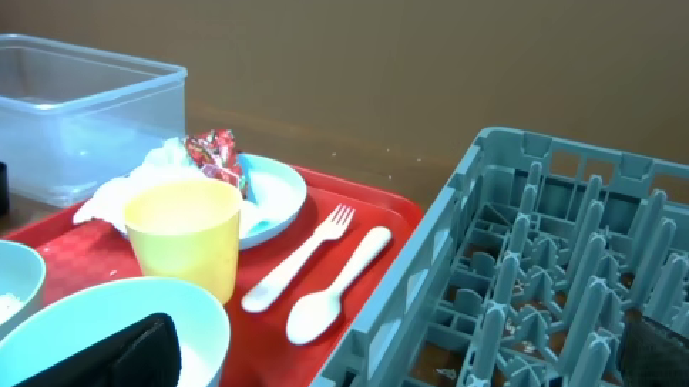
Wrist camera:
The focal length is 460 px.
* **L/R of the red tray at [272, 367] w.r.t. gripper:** Left
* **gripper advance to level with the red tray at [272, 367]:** 14.8 cm
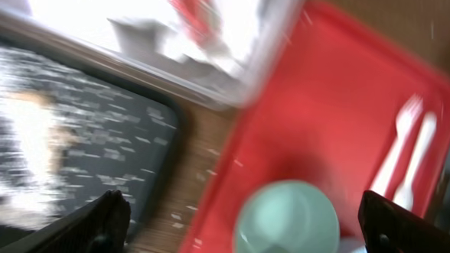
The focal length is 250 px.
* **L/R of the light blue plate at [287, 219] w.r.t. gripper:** Right
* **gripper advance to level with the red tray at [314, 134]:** 20.8 cm
